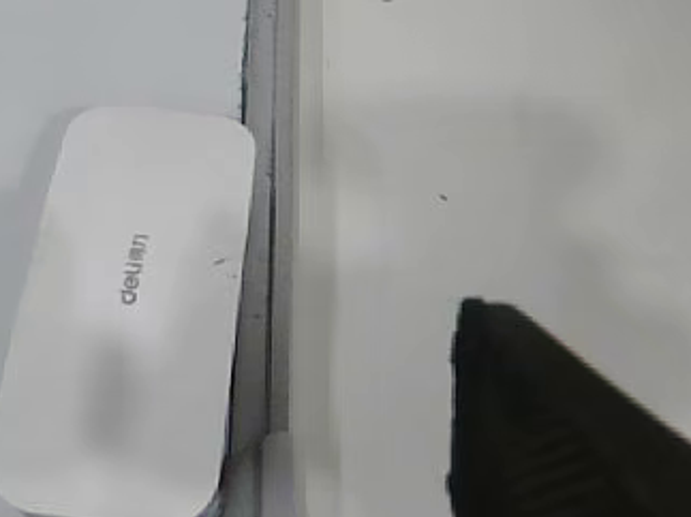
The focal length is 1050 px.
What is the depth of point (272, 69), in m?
0.38
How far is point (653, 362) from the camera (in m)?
0.33
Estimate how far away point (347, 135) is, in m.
0.37
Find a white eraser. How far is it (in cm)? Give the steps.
Location: (129, 315)
Endpoints: (19, 304), (233, 333)
Apparent size = √((233 - 19)² + (333 - 304)²) = 216 px
Physical size ≈ 6.4 cm
Depth = focal length × physical size / apparent size = 1050 × 6.4 / 216 = 31.1 cm
